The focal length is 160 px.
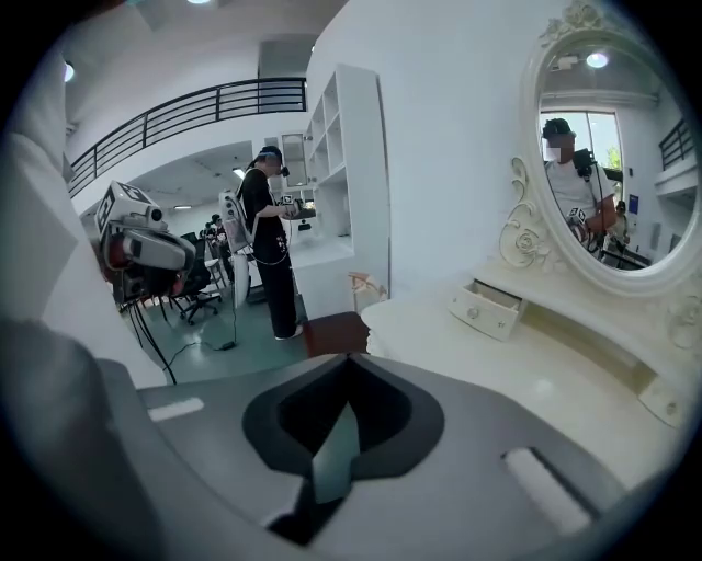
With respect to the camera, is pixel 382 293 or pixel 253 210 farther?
pixel 253 210

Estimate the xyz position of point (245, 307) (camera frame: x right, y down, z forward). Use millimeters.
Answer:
(-1507, 418, 2128)

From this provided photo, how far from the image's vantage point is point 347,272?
106.2cm

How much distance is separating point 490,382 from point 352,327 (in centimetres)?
82.8

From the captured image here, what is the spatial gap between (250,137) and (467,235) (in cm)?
345.8

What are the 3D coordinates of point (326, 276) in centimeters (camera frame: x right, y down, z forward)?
(-14.9, -1.0, 101.6)

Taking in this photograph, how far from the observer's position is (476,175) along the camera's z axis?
463 millimetres

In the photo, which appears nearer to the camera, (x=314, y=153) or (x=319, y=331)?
(x=319, y=331)

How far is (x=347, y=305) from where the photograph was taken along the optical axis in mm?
1152

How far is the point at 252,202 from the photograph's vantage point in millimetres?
1039

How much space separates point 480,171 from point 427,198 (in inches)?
11.72

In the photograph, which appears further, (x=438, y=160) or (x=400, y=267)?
(x=400, y=267)

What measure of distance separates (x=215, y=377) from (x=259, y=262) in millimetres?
1106

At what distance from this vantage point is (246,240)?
3.786 feet

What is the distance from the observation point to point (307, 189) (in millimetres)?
1714

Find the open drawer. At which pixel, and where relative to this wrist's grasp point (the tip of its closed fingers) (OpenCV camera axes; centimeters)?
(487, 307), offset (34.6, 1.9, 23.2)

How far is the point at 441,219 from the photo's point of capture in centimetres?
68.3

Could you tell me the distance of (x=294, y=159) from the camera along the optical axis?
1596 mm
